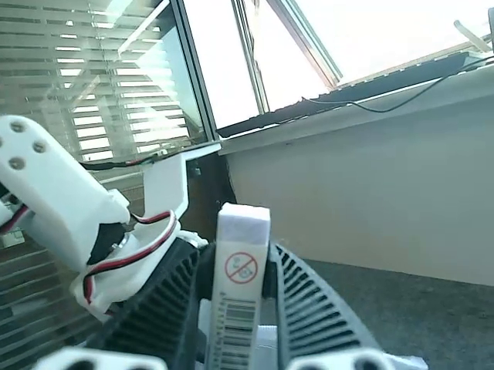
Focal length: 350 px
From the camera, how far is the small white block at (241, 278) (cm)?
10.9
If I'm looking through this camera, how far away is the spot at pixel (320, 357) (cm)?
7.5
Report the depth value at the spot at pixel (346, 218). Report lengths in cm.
57.8
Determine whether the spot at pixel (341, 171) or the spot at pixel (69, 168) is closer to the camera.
spot at pixel (69, 168)
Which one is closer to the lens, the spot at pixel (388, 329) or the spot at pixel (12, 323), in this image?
spot at pixel (388, 329)
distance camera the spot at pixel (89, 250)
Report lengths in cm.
15.3
